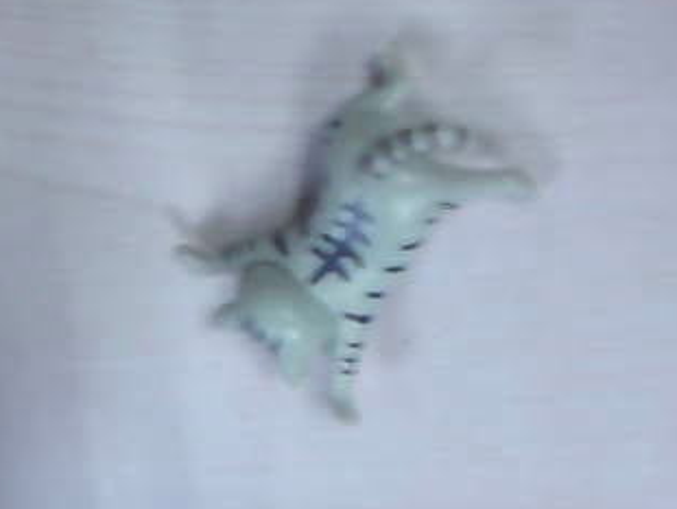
Is the striped zebra at [346, 250] in excess of 40 centimetres from the lens?
Options: Yes | No
Answer:
No
Find the distance between pixel [171, 197] and the camera.
Options: 12.0 centimetres | 18.4 centimetres | 7.9 centimetres | 5.2 centimetres
Answer:
18.4 centimetres
How far is pixel [643, 333] from the striped zebra at [346, 250]?
Options: 3.6 centimetres | 5.4 centimetres | 1.6 centimetres | 2.4 centimetres
Answer:
5.4 centimetres
what depth is pixel [643, 333] at
Options: 7.1 centimetres | 4.5 centimetres | 17.5 centimetres | 11.1 centimetres
Answer:
17.5 centimetres
So how far away from us is pixel [352, 221] in this picture?
Options: 16.1 centimetres | 25.2 centimetres | 39.6 centimetres | 10.2 centimetres
Answer:
16.1 centimetres
Tell me how far into the scene pixel [621, 328] sits, measured from the camera.
Options: 8.6 centimetres | 35.7 centimetres | 4.2 centimetres | 17.5 centimetres
Answer:
17.5 centimetres
Could you check if pixel [156, 263] is closer to the camera than 10 centimetres?
Options: Yes | No
Answer:
No
